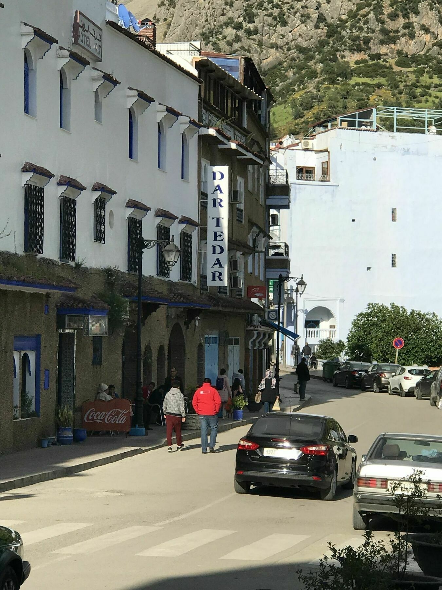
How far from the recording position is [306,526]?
14164 millimetres

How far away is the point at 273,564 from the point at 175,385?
12.5 metres

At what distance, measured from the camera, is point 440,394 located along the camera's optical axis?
141ft

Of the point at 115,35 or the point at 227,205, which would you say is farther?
the point at 227,205

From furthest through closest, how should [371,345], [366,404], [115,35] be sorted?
[371,345], [366,404], [115,35]

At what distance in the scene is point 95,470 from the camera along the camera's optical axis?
20.4 meters

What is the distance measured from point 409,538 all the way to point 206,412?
14888 mm

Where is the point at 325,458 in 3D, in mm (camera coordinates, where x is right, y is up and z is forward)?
(1750, -2722, 16953)

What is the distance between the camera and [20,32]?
2358 centimetres

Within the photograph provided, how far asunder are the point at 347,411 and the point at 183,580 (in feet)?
101

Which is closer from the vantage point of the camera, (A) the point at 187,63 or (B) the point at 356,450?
(B) the point at 356,450

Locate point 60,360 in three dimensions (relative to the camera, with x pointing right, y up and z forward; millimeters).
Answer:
(-4121, -1680, 26141)

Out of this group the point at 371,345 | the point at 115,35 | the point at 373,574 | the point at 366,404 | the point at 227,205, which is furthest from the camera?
the point at 371,345

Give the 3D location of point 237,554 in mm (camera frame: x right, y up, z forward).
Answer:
(193, -2971, 11641)

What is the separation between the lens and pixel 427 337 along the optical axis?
70.3 metres

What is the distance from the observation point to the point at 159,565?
35.7 feet

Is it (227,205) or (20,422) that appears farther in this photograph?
(227,205)

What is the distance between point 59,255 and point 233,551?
15.1 metres

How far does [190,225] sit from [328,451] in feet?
69.5

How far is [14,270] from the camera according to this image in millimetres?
22500

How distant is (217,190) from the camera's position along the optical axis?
37781 mm

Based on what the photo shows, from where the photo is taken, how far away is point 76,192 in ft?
87.8

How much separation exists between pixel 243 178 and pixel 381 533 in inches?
1348
